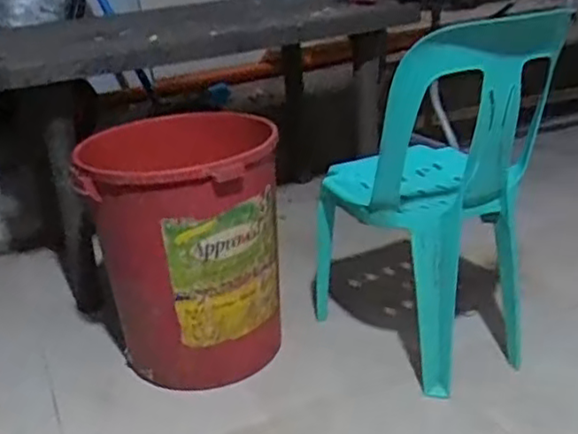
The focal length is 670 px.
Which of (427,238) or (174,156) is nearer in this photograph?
(427,238)

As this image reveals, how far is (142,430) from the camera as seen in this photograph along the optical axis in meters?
1.376

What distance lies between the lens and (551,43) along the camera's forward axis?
126.2cm

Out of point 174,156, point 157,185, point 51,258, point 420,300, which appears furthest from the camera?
point 51,258

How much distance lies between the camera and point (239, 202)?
1.381 m

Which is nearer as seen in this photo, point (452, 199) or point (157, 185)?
point (157, 185)

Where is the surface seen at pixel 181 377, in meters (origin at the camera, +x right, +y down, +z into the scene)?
(-0.255, 0.380, 1.576)

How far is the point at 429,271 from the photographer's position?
1409 mm

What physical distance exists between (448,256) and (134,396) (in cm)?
74.4

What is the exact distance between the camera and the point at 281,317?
5.450ft

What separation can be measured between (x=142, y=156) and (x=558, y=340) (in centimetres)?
111.7

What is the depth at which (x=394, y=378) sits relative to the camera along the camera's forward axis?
5.008 feet

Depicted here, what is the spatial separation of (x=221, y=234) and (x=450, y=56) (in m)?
0.565

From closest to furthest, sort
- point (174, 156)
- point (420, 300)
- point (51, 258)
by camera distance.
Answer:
point (420, 300)
point (174, 156)
point (51, 258)

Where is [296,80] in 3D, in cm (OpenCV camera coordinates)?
(3.0, -51.6, 253.1)

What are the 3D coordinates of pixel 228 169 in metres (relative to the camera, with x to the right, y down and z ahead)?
(-0.118, -0.093, 1.306)

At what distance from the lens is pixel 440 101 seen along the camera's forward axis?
220.6cm

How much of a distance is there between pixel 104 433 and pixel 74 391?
4.94 inches

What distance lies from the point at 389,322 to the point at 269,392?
1.457 feet

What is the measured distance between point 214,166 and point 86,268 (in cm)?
75.9

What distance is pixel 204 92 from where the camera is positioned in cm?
238.4

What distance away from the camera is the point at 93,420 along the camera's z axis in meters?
1.382
